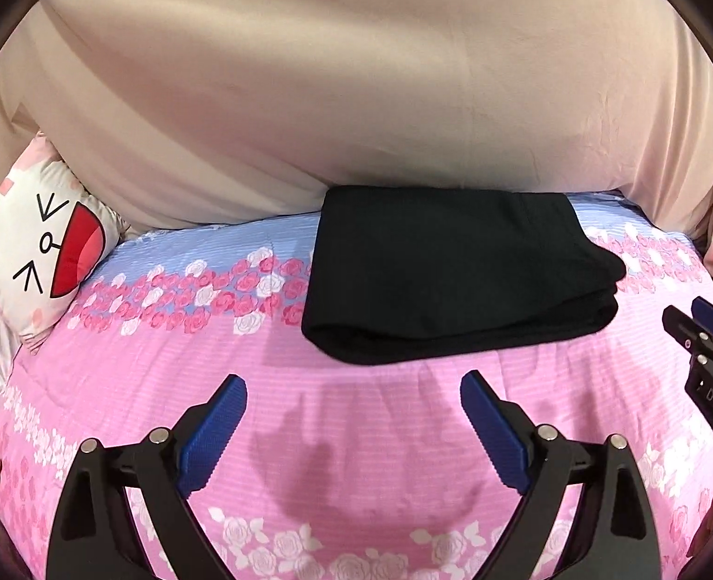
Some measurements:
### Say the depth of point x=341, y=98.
Looks like 223 millimeters.

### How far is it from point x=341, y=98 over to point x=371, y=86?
Straight line: 31 millimeters.

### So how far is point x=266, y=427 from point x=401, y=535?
I get 133 millimeters.

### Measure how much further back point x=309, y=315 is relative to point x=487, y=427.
By about 116 millimeters.

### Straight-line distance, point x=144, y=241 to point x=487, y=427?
Somewhere around 626 millimeters.

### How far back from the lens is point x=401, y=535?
Depth: 134 millimeters.

